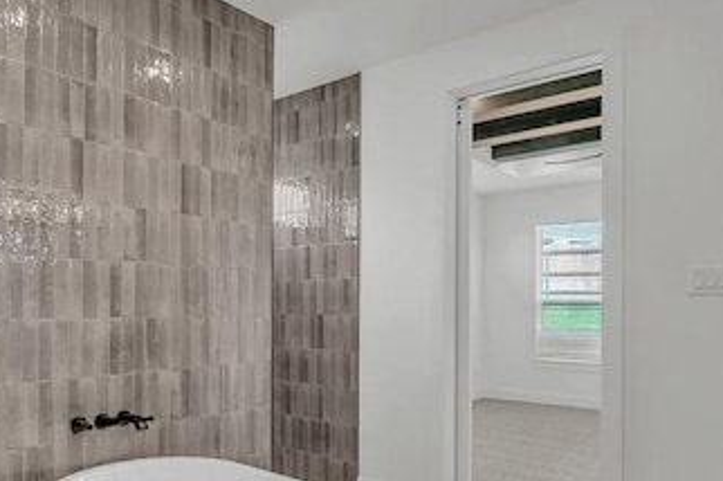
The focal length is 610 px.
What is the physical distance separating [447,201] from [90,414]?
211 centimetres

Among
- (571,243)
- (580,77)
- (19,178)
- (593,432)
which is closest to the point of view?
(19,178)

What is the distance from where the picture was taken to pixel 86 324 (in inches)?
87.7

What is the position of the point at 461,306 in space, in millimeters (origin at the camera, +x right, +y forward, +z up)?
(542, 3447, -383)

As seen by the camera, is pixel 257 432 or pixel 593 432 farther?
pixel 593 432

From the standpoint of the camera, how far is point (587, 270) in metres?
7.12

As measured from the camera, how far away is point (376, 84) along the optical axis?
3.74m

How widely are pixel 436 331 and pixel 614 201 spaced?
107 centimetres

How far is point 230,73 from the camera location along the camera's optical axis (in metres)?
2.96

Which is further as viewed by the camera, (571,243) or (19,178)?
(571,243)

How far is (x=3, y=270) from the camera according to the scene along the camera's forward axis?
200cm

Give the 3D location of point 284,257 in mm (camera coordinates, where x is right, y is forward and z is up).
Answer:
(-524, 4024, -125)

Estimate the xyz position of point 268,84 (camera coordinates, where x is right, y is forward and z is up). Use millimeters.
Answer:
(-482, 3163, 767)

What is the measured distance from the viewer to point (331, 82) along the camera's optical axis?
3944 mm

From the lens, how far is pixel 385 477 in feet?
11.2

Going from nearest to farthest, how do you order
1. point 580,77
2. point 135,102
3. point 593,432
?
point 135,102
point 580,77
point 593,432

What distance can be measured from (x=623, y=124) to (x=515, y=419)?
3.98m

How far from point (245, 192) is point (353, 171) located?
949mm

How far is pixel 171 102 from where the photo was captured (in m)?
2.66

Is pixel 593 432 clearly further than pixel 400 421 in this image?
Yes

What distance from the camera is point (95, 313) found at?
7.43ft

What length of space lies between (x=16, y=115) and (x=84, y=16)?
51 centimetres

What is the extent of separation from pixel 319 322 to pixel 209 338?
44.9 inches
